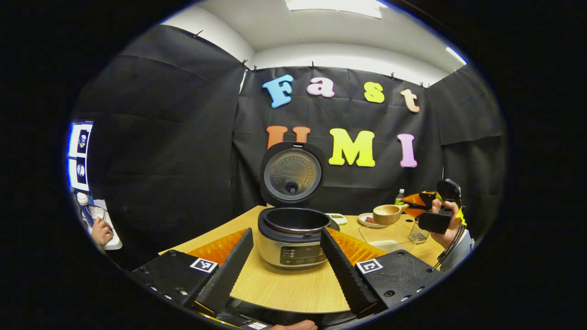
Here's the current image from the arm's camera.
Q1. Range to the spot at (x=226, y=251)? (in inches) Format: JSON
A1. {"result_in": 3.5}

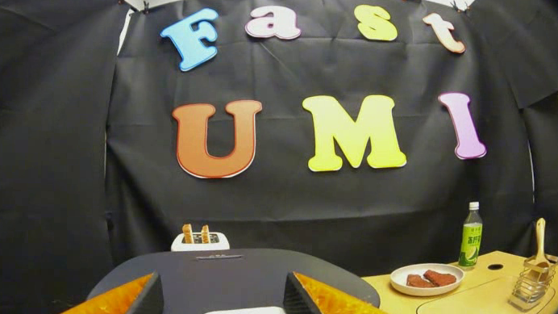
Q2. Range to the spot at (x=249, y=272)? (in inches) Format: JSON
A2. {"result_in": 8.3}

